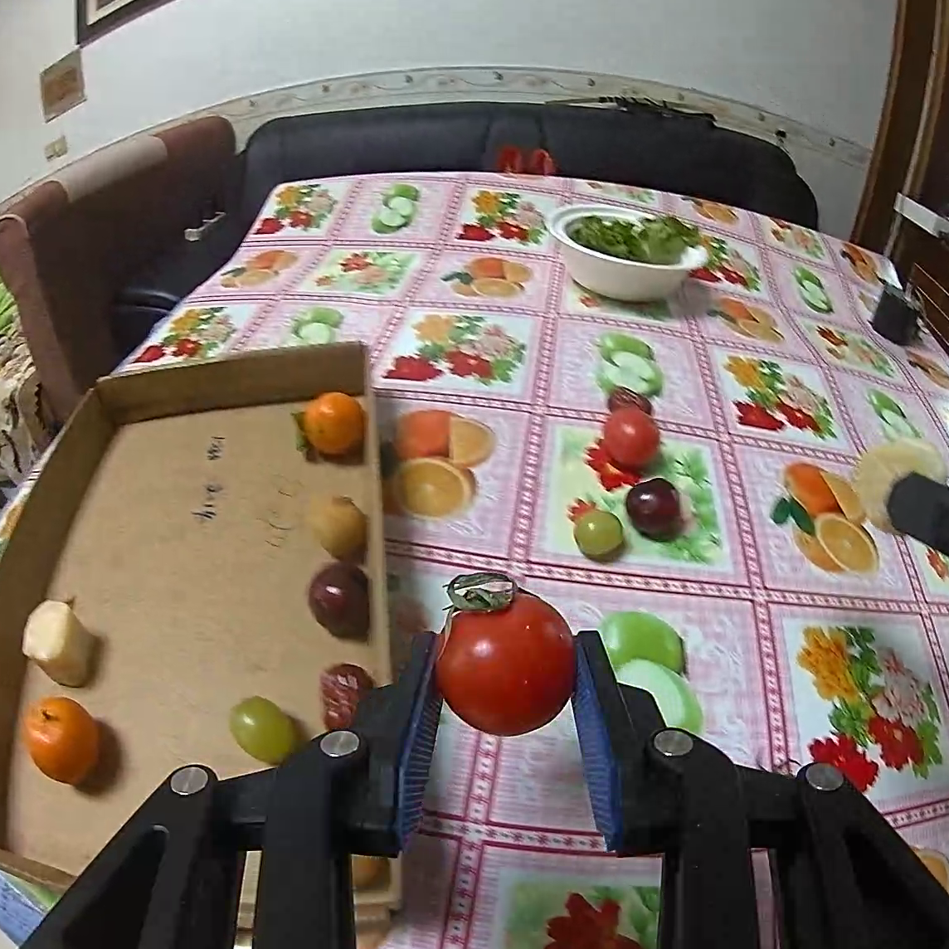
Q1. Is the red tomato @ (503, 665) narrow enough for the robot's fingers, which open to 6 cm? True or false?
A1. true

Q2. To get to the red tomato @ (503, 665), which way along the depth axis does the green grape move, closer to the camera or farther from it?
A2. closer

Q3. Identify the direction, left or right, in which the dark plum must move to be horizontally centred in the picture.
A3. left

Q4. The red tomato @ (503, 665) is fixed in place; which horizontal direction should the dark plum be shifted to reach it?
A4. left

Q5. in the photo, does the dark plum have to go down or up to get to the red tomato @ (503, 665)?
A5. down

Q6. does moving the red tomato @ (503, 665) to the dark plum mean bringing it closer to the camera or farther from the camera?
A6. farther

